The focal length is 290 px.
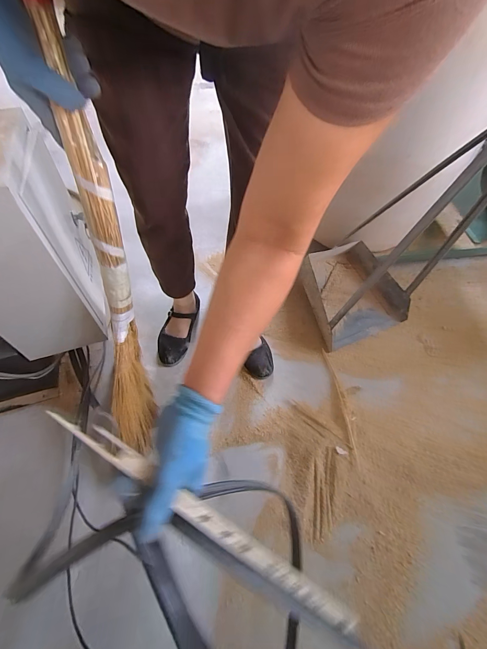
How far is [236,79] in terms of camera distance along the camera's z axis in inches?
17.62

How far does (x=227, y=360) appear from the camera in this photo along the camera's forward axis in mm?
315

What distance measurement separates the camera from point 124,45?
41.4 cm

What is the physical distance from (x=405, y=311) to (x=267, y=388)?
53.5 centimetres

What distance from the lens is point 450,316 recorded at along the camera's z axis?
1.01 metres

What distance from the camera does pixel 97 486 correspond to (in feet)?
2.22

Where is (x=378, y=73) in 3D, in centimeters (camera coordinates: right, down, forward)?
(7.2, -13.4, 15.7)

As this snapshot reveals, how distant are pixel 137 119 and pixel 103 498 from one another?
763 mm

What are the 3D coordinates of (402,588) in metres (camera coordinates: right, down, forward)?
(0.322, 0.536, 0.595)

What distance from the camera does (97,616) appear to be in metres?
0.54

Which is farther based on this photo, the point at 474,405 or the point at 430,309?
the point at 430,309

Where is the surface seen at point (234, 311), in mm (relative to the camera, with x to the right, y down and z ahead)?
(-10, -14, 313)

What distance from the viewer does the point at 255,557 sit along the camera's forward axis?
1.037ft

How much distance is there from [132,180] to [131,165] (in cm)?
2.8

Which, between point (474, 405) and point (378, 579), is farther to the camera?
point (474, 405)

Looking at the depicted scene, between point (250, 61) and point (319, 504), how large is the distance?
33.27 inches

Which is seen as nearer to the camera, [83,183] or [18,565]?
[83,183]

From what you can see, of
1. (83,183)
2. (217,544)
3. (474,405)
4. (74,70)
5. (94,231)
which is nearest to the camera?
(217,544)

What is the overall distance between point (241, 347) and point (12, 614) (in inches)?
27.83

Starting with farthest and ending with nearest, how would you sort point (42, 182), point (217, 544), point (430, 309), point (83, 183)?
point (430, 309) > point (42, 182) > point (83, 183) > point (217, 544)

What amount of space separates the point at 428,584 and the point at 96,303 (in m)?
0.95

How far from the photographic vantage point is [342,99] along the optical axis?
171mm

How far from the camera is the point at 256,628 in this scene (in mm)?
545
